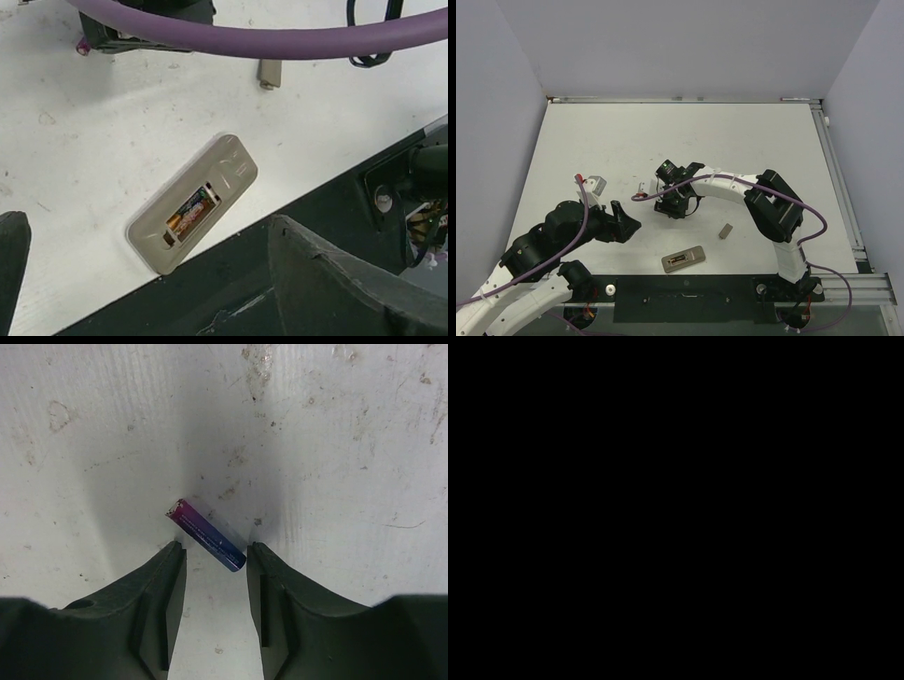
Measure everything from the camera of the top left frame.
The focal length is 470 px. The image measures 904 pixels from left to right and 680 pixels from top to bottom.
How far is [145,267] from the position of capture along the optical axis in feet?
1.199

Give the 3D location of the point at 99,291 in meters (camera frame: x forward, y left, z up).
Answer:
(0.341, 0.094, -0.093)

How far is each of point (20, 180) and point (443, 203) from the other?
0.511 metres

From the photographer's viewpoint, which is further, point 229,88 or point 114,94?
point 229,88

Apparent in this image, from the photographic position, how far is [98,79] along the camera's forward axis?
0.354 meters

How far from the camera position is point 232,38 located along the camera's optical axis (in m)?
0.160

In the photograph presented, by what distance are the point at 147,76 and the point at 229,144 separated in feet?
0.299

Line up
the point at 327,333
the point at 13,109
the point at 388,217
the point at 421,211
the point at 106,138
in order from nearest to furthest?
the point at 327,333, the point at 13,109, the point at 106,138, the point at 388,217, the point at 421,211

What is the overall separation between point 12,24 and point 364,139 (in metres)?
0.385

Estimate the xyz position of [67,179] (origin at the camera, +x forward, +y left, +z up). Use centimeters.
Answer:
(33.3, 11.6, -0.8)

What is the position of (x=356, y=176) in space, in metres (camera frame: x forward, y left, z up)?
(0.528, -0.142, -0.010)

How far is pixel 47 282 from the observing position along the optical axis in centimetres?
31.8

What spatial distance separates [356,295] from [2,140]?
286mm

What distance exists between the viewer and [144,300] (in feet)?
1.189

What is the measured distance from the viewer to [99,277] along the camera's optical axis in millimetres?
341

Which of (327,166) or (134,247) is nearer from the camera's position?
(134,247)

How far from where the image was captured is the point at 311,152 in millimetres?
489

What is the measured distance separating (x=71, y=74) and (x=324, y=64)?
0.923 feet

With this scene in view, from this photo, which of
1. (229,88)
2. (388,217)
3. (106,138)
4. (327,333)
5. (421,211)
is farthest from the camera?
(421,211)

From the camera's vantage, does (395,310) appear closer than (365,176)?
Yes

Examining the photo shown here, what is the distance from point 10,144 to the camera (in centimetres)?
30.9

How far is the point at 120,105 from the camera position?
1.193 ft

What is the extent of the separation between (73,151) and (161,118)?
0.266ft
